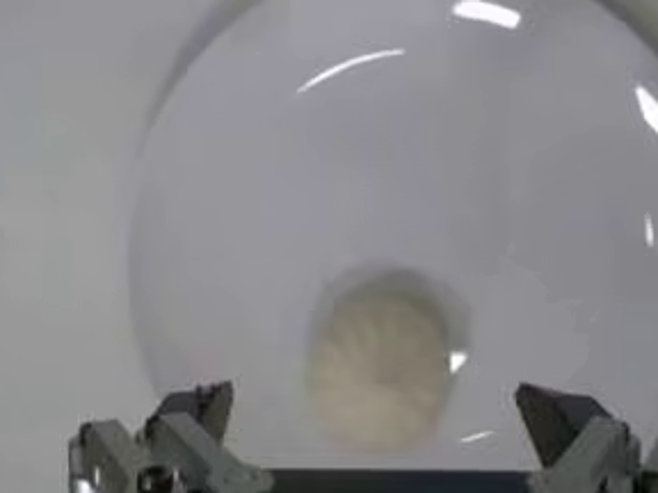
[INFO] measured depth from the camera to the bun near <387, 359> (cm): 38
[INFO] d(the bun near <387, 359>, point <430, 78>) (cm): 15
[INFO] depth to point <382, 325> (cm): 39
